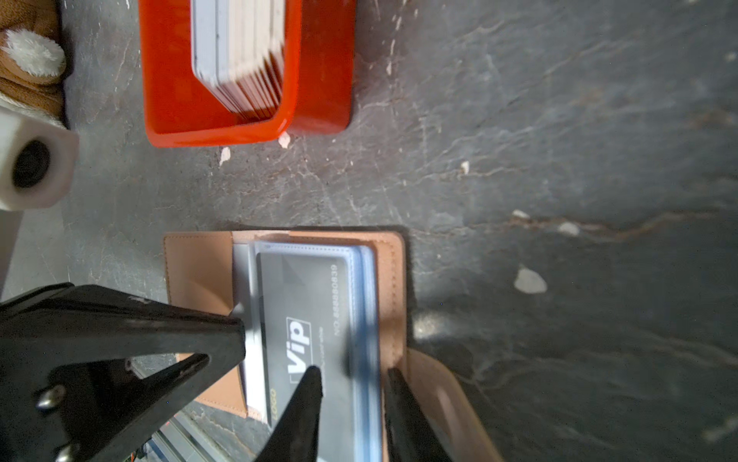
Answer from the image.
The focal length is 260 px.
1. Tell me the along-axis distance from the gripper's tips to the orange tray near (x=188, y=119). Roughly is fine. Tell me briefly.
Still 7 centimetres.
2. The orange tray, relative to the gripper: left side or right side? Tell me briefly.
For the orange tray, it's left.
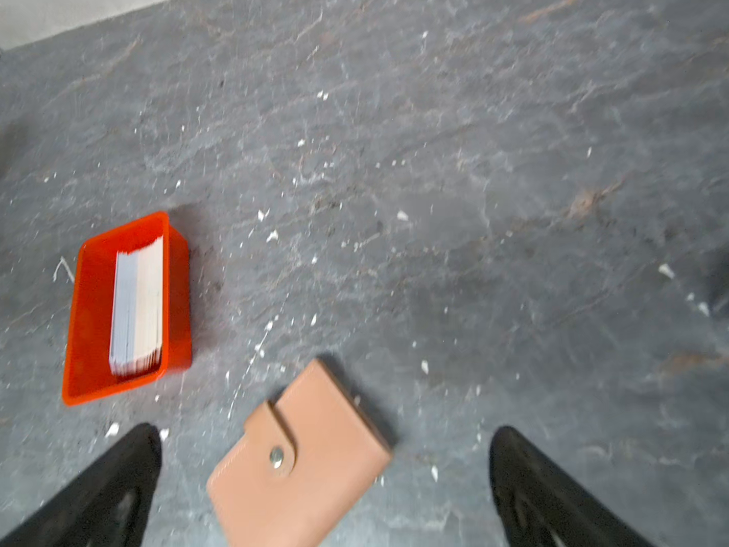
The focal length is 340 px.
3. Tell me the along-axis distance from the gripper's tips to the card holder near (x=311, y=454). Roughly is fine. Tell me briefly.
Still 7 centimetres.
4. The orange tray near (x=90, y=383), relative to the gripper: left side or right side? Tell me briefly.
For the orange tray, it's left.
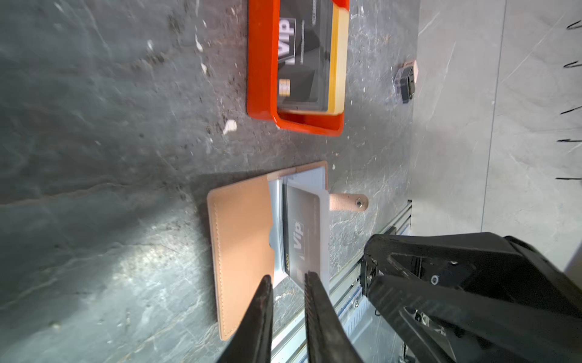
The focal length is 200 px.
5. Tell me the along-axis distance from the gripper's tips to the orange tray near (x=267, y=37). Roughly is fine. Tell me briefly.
Still 9 centimetres.
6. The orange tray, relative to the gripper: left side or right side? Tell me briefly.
For the orange tray, it's left.
